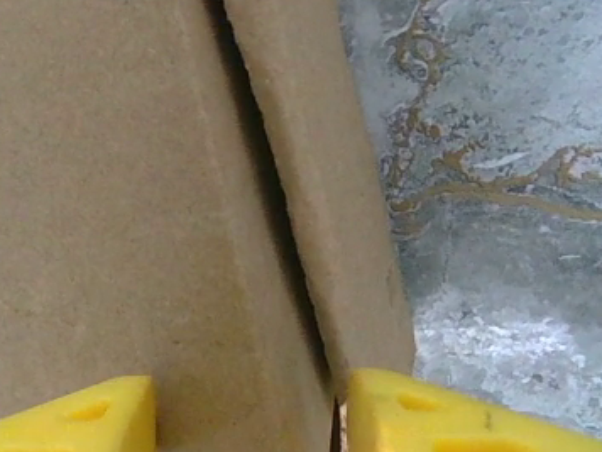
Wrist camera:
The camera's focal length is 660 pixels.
Is the surface at 180,154 in excess of 20cm from the lens? Answer in JSON.
Answer:
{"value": false}
Is it the surface at 19,226 or the surface at 540,305 that's closer to the camera? Answer in JSON.
Answer:
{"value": "surface at 19,226"}
The surface at 139,388 and the surface at 19,226: distance in centimetres? Answer in JSON.
Answer:
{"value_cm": 3.0}
Estimate the distance between the camera and the surface at 139,388. I need it in centimetres. Answer in JSON.
Answer:
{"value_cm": 8.6}
Work out how much farther the surface at 455,171 lies from the camera than the surface at 93,139 does. I need it in centimetres. Answer in JSON.
Answer:
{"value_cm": 5.8}
depth of the surface at 17,256
I need it in centimetres. Answer in JSON.
Answer:
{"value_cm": 9.6}
